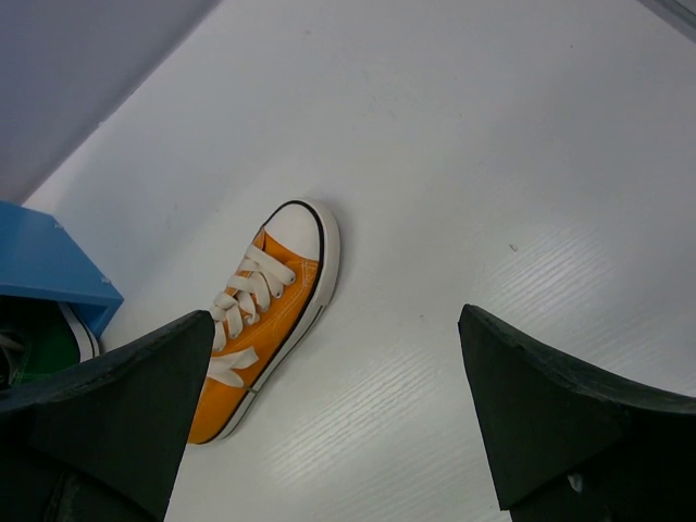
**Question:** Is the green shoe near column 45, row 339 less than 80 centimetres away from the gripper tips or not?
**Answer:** yes

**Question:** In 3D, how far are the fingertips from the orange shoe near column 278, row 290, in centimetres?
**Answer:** 21.6 centimetres

